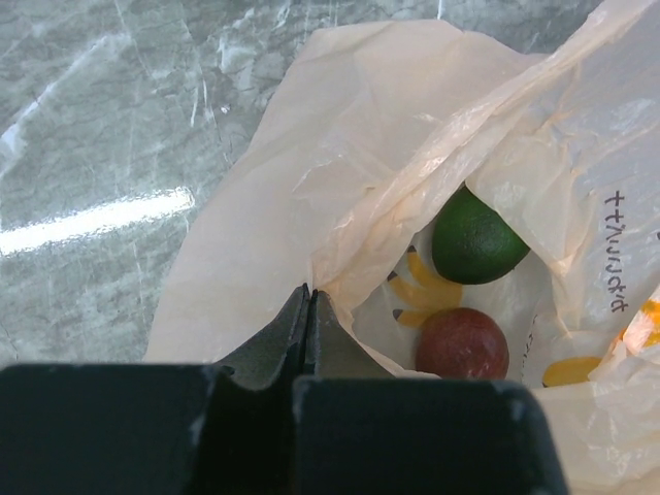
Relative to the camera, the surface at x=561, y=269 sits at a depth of 9.6 inches.
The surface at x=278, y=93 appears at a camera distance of 10.2 inches.
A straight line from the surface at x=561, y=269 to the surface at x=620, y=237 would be 1.4 inches long.
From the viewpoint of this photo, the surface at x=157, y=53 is 9.7 inches away.
